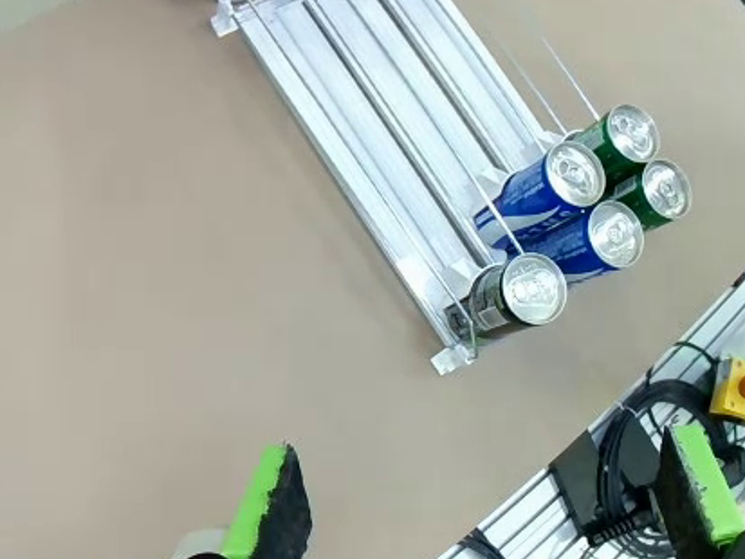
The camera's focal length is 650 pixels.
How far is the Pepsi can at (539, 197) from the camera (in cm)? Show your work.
Real size ≈ 4.9 cm
Endpoints: (522, 172), (557, 224)
Size in the image = sqrt((557 - 522)^2 + (224 - 172)^2) = 63 px
Distance from the camera = focal length * real size / size in the image = 650 * 4.9 / 63 = 50.6 cm
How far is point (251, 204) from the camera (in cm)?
52.9
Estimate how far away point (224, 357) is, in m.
0.495
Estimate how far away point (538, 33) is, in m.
0.681
